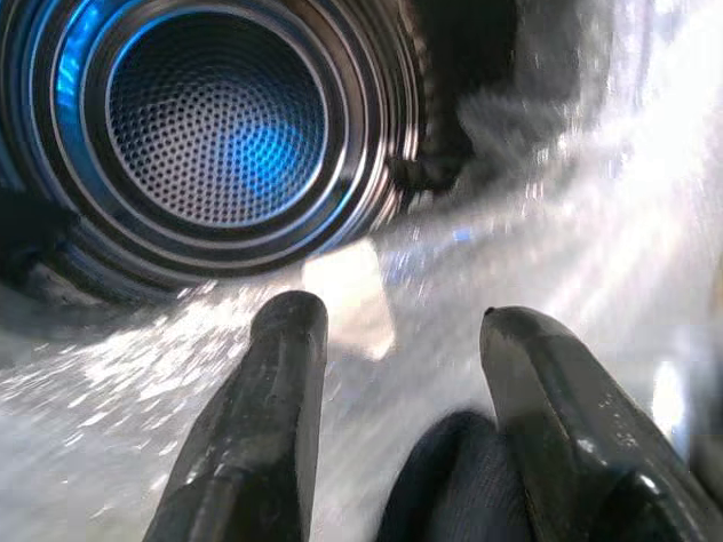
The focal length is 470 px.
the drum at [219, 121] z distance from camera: 71 cm
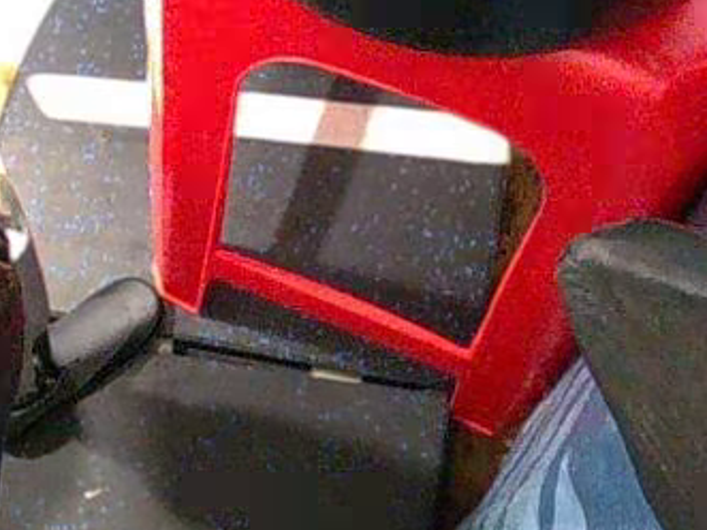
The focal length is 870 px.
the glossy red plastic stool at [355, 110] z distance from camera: 79 cm
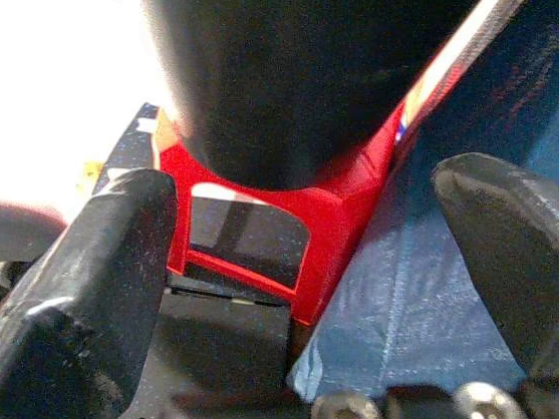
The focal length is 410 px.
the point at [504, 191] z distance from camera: 7 cm
